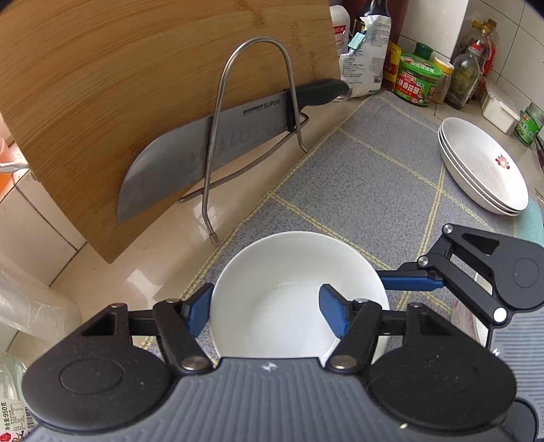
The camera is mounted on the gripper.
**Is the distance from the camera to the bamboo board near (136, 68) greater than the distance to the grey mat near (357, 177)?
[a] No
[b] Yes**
[a]

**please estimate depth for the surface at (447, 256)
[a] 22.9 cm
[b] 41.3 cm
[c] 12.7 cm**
[c]

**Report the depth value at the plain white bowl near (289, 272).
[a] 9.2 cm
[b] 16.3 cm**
[b]

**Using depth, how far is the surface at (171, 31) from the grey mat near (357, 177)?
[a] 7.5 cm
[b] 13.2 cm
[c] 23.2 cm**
[c]

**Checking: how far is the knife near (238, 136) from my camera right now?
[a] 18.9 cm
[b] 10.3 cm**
[a]

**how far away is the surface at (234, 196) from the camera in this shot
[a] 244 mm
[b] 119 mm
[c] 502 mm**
[a]

